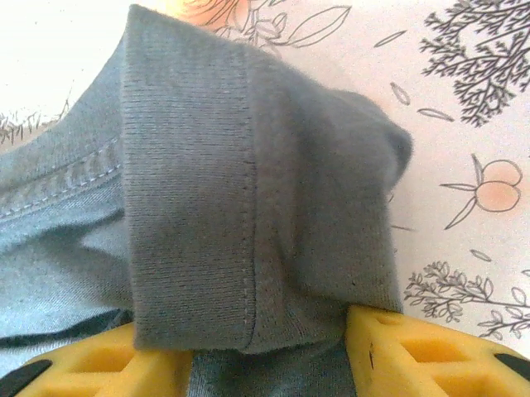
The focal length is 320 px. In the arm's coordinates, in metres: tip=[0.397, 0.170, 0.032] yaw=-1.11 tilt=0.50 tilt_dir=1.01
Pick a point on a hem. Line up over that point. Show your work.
Hem: at (191, 208)
Going straight down, the gripper lands at: (271, 321)
Offset right in the picture: about -0.009 m
Offset up in the picture: about 0.034 m
Picture right, in the arm's axes = (cos(yaw), sin(yaw)) = (cos(-1.11), sin(-1.11)) = (0.445, -0.896)
Picture up, in the arm's axes = (-sin(yaw), cos(yaw)) = (0.896, 0.445)
Move = offset right * picture right + offset up * picture up = -0.009 * (0.445, -0.896) + 0.034 * (0.896, 0.445) = (0.026, 0.023) m
New position = tip + move = (0.397, 0.170) + (0.026, 0.023) = (0.423, 0.193) m
Distance to move = sqrt(0.026^2 + 0.023^2) = 0.035 m
Lined up before moving (within 0.02 m)? 0.035 >= 0.02, so no
